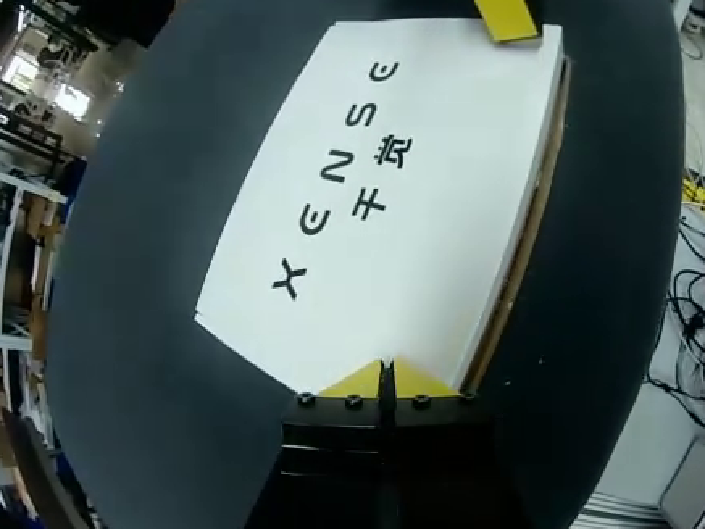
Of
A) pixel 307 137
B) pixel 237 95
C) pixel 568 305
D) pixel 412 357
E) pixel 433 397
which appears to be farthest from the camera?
pixel 237 95

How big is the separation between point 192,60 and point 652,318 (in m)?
0.500

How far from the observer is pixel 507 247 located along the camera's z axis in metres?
0.110

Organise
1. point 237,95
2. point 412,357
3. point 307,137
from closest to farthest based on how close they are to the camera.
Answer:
point 412,357 < point 307,137 < point 237,95

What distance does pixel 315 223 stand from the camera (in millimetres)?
151

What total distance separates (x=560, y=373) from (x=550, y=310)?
0.032m

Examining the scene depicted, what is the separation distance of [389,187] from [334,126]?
0.050 metres

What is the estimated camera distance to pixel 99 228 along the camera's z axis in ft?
1.185

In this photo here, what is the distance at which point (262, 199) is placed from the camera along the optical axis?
17.2cm

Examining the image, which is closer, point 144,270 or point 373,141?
point 373,141

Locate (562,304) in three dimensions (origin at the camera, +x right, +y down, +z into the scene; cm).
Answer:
(10.2, 2.1, 14.3)

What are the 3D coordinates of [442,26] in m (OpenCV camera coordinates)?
(0.043, -0.120, 0.137)

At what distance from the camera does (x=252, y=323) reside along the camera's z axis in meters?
0.163

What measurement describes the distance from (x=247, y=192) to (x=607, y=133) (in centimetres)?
20.6

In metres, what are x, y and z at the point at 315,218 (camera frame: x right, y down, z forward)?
(-0.017, -0.021, 0.152)

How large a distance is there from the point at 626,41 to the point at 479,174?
0.183 metres

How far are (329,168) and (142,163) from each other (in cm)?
30.3

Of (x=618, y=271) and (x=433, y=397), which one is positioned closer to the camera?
(x=433, y=397)

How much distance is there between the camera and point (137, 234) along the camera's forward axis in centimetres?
30.6

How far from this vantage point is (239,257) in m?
0.173

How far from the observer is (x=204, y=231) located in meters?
0.256

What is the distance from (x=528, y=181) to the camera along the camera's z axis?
4.29 inches
